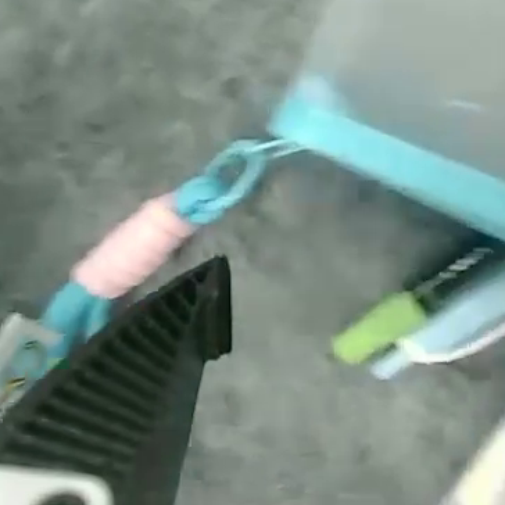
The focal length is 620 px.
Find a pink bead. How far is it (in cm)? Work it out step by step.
Position in the image: (140, 243)
Endpoints: (89, 289), (175, 214)
Apparent size = √((175 − 89)² + (289 − 214)²) = 114 px
Real size ≈ 3.2 cm
Distance from the camera = focal length × real size / apparent size = 620 × 3.2 / 114 = 17.4 cm
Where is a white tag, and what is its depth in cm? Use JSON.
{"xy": [14, 361], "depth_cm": 17.2}
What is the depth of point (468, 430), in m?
0.18
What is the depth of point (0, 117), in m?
0.18
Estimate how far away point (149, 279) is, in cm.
18.0
